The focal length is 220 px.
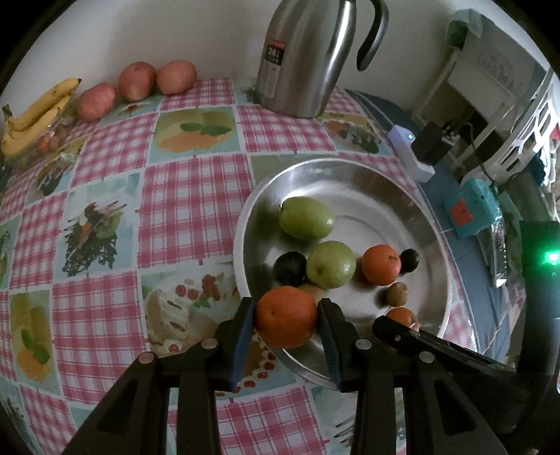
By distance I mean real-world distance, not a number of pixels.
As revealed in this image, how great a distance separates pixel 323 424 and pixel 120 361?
17.9 cm

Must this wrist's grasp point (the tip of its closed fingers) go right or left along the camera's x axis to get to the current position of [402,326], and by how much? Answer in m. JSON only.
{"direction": "right", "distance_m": 0.081}

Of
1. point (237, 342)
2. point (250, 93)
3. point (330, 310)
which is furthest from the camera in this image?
point (250, 93)

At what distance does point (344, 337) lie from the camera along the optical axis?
0.077 m

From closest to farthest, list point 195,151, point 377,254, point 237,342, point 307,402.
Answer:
point 237,342, point 307,402, point 377,254, point 195,151

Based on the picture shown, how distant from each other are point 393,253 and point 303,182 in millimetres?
114

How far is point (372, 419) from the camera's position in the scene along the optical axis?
0.039m

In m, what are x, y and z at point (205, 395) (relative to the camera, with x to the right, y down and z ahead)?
(-0.022, 0.043, 0.048)

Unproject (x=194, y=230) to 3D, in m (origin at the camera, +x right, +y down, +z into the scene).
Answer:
(-0.081, -0.015, 0.184)

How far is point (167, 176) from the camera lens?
0.655 feet

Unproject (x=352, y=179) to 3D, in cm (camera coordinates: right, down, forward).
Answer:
(8.0, -7.8, 23.1)

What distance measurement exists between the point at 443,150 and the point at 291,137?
24.1 centimetres

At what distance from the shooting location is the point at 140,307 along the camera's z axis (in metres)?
0.147

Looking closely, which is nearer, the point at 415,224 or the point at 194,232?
the point at 194,232

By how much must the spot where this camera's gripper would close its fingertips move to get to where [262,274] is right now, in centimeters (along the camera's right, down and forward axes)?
(-1.7, -1.2, 4.2)

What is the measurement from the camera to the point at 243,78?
324mm

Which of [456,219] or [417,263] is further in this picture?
[456,219]

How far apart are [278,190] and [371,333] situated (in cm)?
16.2

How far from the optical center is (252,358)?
15.3 centimetres

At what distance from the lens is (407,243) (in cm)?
22.9

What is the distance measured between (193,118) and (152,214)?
0.161 m

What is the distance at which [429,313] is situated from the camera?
184mm

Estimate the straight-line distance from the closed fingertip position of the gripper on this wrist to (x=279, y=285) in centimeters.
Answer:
4.8

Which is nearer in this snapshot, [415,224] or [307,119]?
[415,224]

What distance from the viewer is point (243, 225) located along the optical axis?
0.532ft

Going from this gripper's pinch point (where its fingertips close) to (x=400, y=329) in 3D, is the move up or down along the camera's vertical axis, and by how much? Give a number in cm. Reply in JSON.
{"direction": "down", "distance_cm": 2.1}

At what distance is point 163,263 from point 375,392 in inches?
7.01
